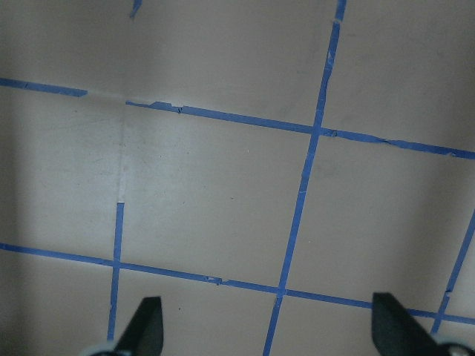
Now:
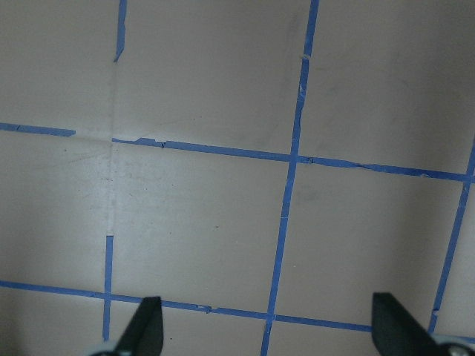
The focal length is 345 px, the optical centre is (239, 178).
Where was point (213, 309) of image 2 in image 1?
[223, 281]
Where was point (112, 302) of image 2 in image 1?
[121, 270]
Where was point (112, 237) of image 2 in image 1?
[123, 204]
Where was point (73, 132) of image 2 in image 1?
[85, 92]
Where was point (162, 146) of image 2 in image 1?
[179, 111]
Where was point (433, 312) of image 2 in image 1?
[446, 293]
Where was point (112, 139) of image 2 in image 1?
[126, 102]
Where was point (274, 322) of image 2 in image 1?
[284, 296]
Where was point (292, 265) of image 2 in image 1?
[306, 241]
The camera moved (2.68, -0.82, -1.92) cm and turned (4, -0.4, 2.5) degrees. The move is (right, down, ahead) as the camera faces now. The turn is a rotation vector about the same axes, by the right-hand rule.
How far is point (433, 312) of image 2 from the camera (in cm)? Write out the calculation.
Match in image 1: (446, 293)
Lens distortion: small
Without the rotation = (446, 293) rotated by (-4, 0.4, -2.5) degrees = (460, 311)
Disparity in x = 460 - 433 = 27 px
Pixels from centre = 460 - 239 = 221 px
Depth = (focal length * move right - pixels from centre * move ahead) / disparity = (345 * 2.68 - 221 * (-1.92)) / 27 = (924.6 - (-424.32)) / 27 = 1348.92 / 27 = 50.0 cm
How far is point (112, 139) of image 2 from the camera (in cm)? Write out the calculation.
Match in image 1: (126, 102)
Lens distortion: small
Without the rotation = (126, 102) rotated by (-4, 0.4, -2.5) degrees = (127, 132)
Disparity in x = 127 - 112 = 15 px
Pixels from centre = 127 - 239 = -112 px
Depth = (focal length * move right - pixels from centre * move ahead) / disparity = (345 * 2.68 - (-112) * (-1.92)) / 15 = (924.6 - 215.04) / 15 = 709.56 / 15 = 47.3 cm
